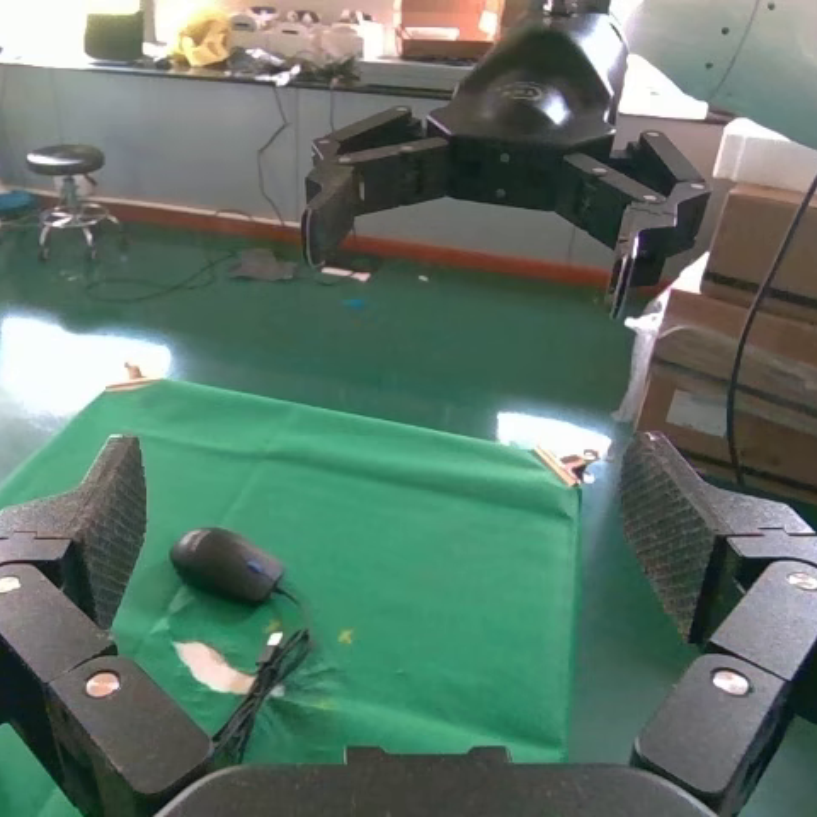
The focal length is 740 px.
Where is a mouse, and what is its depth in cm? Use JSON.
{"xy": [225, 564], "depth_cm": 66.7}
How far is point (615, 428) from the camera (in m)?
2.47
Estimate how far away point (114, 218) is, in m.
4.12
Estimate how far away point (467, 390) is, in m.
2.70
